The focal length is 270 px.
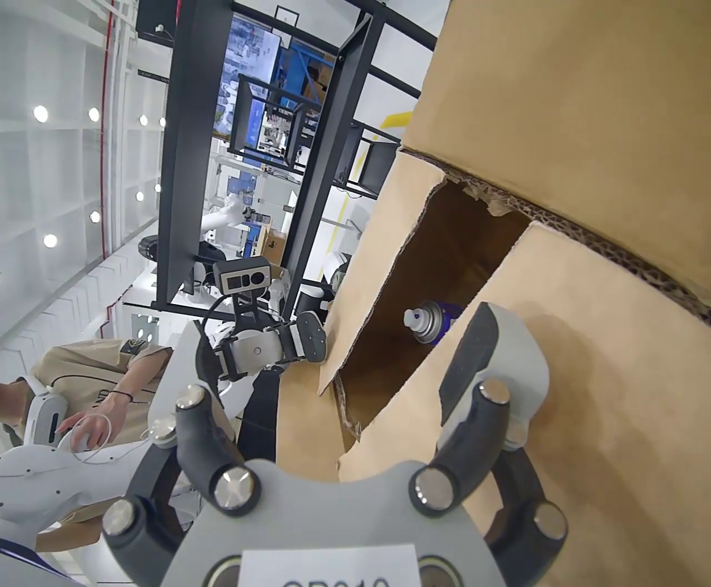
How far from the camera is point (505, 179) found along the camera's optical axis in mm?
137

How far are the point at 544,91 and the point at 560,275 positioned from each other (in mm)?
92

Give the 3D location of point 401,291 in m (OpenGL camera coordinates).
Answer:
(0.059, 0.001, -0.308)

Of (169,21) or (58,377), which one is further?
(169,21)

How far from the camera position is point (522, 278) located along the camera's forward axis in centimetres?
11.6

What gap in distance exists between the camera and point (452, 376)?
0.307 feet

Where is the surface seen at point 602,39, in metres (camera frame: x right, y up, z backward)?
(0.103, 0.104, -0.093)

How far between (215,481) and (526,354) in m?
0.089

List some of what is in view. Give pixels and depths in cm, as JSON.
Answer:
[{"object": "blue can", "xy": [425, 323], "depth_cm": 25.1}]

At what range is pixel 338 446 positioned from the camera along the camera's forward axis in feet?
0.865

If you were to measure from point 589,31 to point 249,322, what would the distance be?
368mm

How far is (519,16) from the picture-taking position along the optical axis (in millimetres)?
134

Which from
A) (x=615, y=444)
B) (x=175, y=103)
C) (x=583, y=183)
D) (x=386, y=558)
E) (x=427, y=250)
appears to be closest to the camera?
(x=386, y=558)

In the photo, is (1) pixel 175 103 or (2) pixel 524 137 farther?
(1) pixel 175 103

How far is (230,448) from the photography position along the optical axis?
0.070 m

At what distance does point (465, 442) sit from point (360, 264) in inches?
9.13

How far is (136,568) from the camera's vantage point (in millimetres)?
51

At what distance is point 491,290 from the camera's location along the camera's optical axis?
12.9 centimetres
